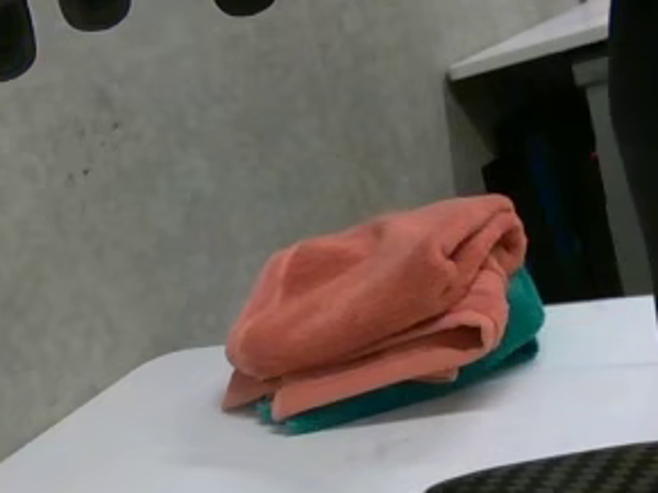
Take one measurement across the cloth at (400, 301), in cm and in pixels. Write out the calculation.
Real size ≈ 21.4 cm
Opposite edges: (229, 341), (512, 276)
Size in pixels = √((512 − 229)² + (341 − 276)²) = 290 px
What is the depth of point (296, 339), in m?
0.64
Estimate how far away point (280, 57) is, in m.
1.23
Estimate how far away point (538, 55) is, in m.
1.68
